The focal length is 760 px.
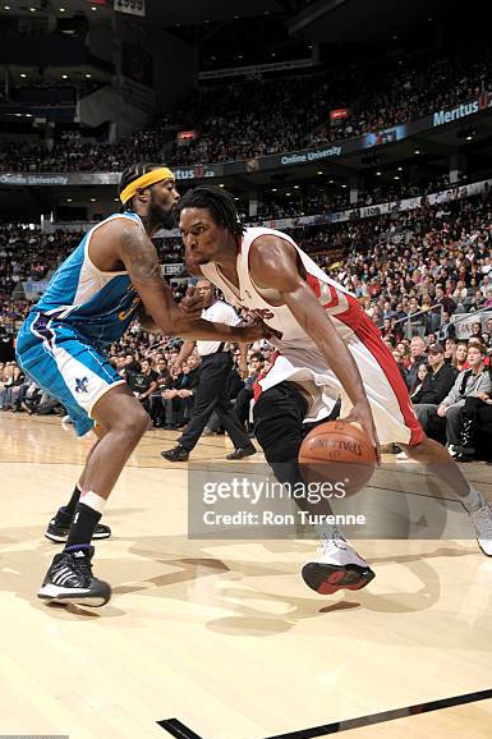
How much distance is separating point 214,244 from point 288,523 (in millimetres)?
2008

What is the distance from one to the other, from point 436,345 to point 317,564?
553 centimetres

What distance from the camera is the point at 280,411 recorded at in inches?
121

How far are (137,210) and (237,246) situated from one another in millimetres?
611

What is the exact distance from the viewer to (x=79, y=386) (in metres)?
2.95

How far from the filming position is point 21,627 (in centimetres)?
244

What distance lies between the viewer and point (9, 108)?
110ft

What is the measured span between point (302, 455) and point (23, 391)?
13.4 metres

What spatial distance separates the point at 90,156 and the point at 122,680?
3343 cm

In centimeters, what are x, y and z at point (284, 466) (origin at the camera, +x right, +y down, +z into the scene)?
(15, 38, 301)

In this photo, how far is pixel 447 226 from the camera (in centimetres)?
1974

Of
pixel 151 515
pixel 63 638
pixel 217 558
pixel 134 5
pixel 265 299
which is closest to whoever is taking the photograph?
pixel 63 638

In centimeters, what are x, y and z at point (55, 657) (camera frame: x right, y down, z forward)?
(-54, 82, 214)

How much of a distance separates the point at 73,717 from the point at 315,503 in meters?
1.26

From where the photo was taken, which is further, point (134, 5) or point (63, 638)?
point (134, 5)

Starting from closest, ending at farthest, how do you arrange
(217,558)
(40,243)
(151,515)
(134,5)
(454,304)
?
(217,558)
(151,515)
(454,304)
(134,5)
(40,243)

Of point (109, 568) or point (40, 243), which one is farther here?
point (40, 243)

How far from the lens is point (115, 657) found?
7.07ft

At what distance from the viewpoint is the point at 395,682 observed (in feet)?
6.39

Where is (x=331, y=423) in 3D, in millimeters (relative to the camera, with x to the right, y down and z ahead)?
(291, 185, 2573)

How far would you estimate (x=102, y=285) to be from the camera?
10.1ft

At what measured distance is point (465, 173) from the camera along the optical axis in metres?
25.1

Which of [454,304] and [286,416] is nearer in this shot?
[286,416]
